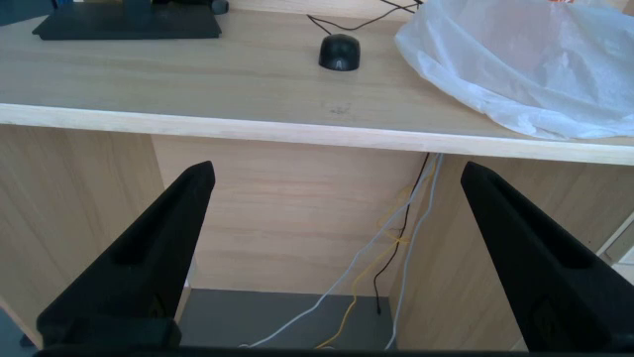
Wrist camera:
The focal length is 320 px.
| farther object (the pale wood-grain table at (198, 89) | the surface at (605, 90)) | The pale wood-grain table at (198, 89). |
| farther object (the surface at (555, 317) | the surface at (419, 65)) | The surface at (419, 65). |
| farther object (the surface at (452, 190) | the surface at (210, 38)) | The surface at (452, 190). |
